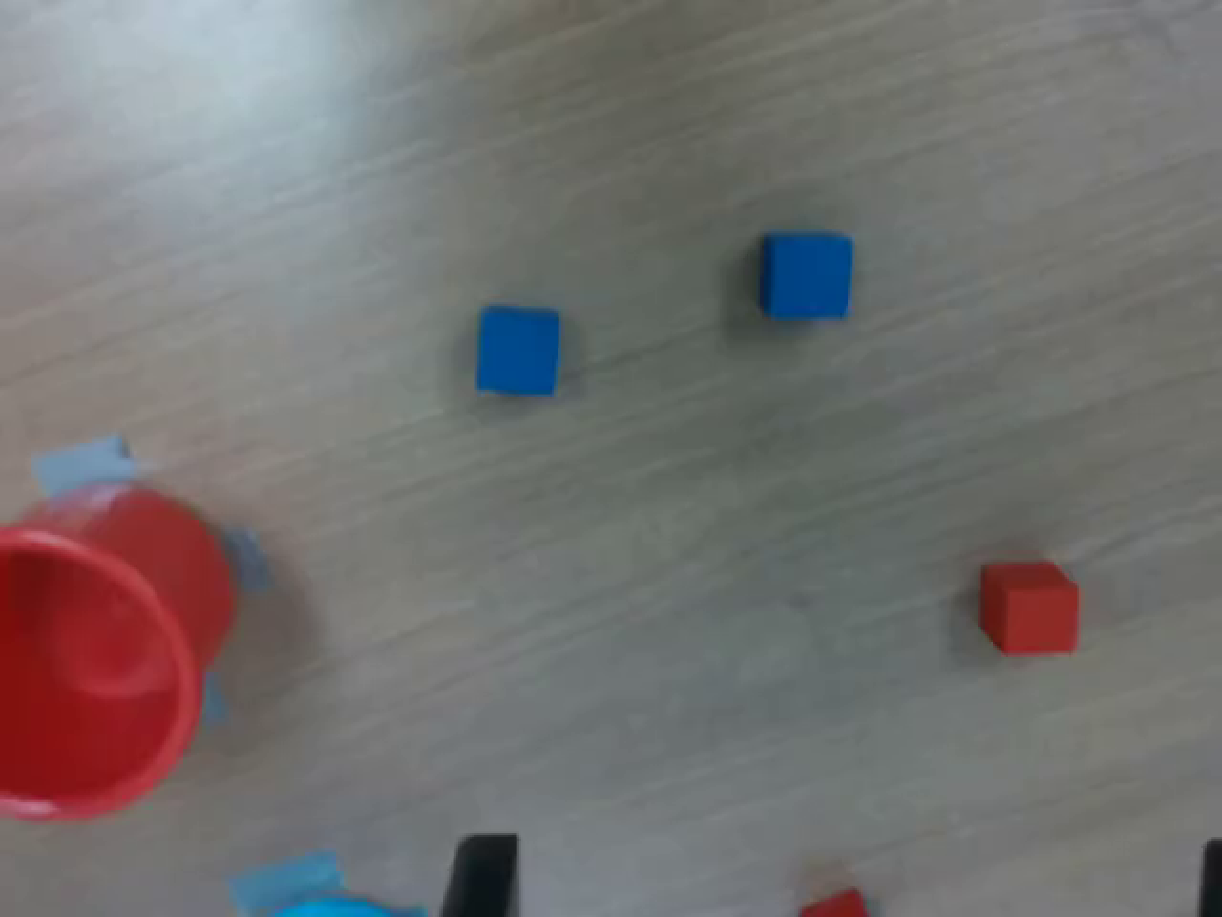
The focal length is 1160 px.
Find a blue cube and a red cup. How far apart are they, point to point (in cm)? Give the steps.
Blue cube: at (520, 339), depth: about 37.7 cm
Red cup: at (79, 621), depth: about 41.8 cm
Difference across the image: about 18.6 cm
Depth difference = 41.8 - 37.7 = 4.1 cm
Distance = sqrt(difference across the image^2 + depth difference^2) = sqrt(18.6^2 + 4.1^2) = 19.0 cm
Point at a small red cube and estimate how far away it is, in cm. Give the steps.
Pixel: (1028, 600)
Edges: (980, 608), (1077, 608)
Size in the image = 1077 - 980 = 97 px
True size: about 3.3 cm
Distance from the camera = focal length * true size / size in the image = 1160 * 3.3 / 97 = 39.5 cm
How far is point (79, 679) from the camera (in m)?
0.422
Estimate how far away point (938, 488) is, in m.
0.425
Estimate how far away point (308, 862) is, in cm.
45.6
